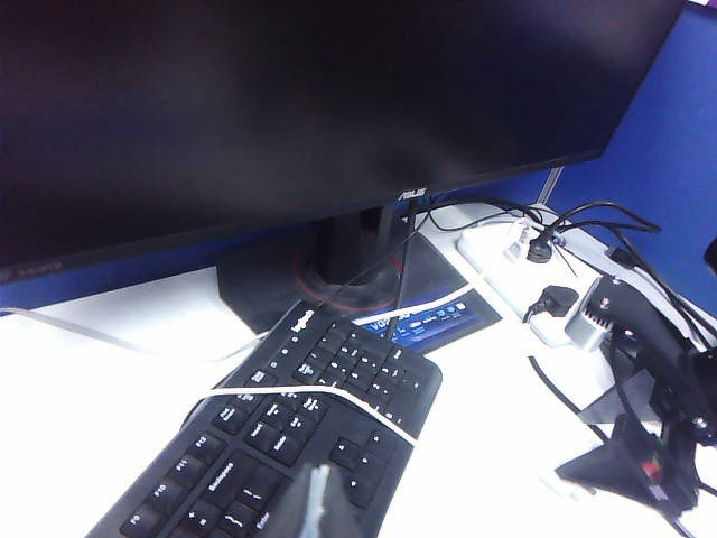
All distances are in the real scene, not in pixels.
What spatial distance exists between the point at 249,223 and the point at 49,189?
5.07 inches

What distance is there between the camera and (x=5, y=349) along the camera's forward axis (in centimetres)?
41.7

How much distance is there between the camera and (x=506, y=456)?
0.416 metres

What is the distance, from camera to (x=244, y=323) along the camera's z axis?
19.10 inches

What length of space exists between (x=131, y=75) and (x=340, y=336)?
258 mm

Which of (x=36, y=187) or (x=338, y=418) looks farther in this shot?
(x=338, y=418)

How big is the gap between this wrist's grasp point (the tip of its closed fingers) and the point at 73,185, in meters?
0.247

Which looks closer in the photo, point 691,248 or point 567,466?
point 567,466

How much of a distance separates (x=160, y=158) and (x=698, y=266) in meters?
0.702

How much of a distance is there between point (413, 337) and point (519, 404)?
0.113m

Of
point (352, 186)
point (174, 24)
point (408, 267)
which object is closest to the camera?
point (174, 24)

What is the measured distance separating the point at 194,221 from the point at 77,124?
0.097 meters

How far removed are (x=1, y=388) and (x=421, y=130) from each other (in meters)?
0.382

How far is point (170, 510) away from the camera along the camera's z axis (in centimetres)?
30.4

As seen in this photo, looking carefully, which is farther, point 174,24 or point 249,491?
point 249,491

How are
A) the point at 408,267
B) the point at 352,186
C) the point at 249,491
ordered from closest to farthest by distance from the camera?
1. the point at 249,491
2. the point at 352,186
3. the point at 408,267

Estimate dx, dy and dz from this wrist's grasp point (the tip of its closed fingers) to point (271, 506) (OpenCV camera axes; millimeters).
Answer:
(-51, 108, 222)

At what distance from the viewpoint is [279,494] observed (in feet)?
1.062

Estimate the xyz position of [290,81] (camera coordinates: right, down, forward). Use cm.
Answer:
(-4.7, -11.5, 31.0)

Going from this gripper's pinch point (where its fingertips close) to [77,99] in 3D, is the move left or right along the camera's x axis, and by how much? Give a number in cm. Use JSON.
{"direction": "left", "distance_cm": 13.1}

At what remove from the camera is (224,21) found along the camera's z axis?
26.4 cm

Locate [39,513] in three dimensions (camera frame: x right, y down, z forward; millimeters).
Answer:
(-211, 156, 326)

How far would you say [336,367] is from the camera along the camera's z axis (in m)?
0.413

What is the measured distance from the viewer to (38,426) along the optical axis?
0.373m

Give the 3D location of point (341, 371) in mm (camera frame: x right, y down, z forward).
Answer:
(-22, 82, 411)

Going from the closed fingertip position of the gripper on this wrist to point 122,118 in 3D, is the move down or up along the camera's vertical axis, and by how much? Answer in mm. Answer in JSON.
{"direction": "up", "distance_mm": 117}

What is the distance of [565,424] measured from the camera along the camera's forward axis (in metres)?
0.452
